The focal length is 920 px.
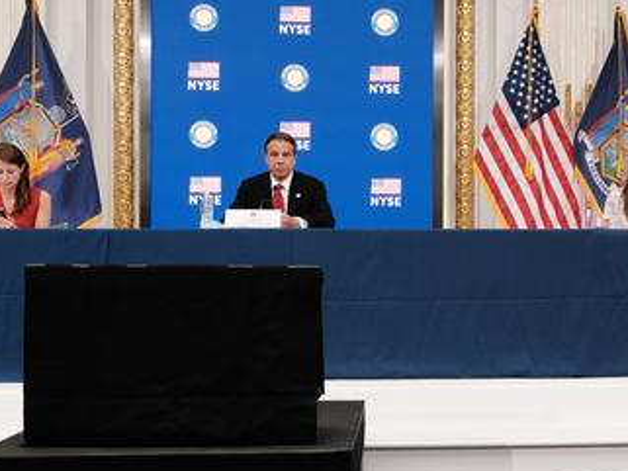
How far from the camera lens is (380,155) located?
7.14m

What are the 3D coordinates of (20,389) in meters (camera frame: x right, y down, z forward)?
(-1.20, 0.64, 3.99)

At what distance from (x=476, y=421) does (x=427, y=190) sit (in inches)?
137

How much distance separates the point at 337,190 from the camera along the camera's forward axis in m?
7.15

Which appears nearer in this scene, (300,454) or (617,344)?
(300,454)

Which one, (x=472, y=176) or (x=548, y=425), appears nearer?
(x=548, y=425)

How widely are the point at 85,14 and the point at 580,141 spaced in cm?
377

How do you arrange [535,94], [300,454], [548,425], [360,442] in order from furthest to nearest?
[535,94], [548,425], [360,442], [300,454]

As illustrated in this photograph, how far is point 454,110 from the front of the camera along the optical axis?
7093 mm

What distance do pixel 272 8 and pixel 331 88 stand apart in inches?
29.2

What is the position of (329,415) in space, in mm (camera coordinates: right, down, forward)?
(58, 633, 3239)

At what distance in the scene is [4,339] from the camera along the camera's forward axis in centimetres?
406

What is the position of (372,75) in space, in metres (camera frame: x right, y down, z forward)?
(0.46, -1.24, 7.14)

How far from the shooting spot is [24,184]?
5.36 metres

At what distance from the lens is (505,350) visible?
401 cm

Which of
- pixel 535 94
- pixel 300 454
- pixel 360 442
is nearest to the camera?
pixel 300 454

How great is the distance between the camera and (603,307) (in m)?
3.99

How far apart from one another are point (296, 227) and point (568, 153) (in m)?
2.78

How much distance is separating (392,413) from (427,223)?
344cm

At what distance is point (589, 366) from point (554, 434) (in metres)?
0.47

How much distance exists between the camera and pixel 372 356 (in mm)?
4040

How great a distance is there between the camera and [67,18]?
23.2 feet
